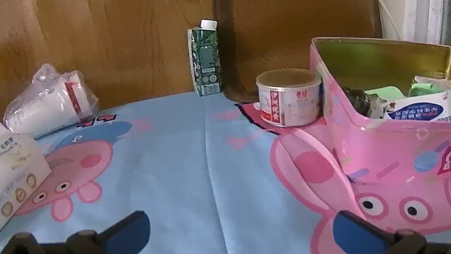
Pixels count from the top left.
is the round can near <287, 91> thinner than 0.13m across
Yes.
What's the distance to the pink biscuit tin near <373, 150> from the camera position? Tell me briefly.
Somewhere near 0.244m.
